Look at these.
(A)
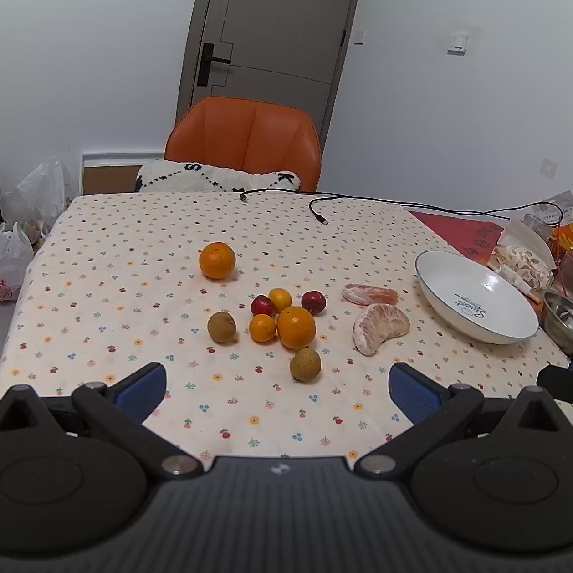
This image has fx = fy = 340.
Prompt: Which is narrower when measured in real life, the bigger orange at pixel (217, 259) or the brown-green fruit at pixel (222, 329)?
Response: The brown-green fruit

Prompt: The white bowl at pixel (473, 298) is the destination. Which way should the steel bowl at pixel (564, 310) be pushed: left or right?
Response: Left

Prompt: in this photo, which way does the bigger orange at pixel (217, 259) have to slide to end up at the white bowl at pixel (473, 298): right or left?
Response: Right

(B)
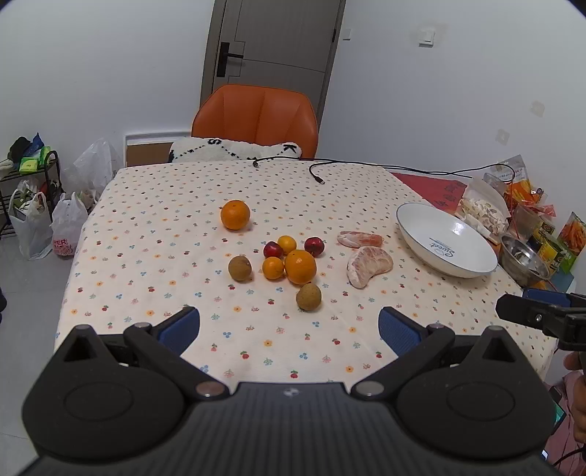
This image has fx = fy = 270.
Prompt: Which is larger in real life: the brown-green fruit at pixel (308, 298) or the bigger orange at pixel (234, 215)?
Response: The bigger orange

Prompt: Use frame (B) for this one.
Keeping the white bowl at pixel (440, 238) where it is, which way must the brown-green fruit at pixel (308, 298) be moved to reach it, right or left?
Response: Right

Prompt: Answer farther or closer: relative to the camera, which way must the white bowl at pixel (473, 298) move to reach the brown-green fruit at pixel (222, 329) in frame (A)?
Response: Closer

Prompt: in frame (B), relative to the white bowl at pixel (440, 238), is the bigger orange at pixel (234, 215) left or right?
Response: Left

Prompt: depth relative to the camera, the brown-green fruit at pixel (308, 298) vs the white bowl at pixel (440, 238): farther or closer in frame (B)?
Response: Closer

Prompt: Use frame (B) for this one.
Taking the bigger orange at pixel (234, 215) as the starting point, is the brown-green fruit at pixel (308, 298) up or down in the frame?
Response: Down

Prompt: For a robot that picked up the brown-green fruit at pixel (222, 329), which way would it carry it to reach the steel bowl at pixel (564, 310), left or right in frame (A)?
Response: Right

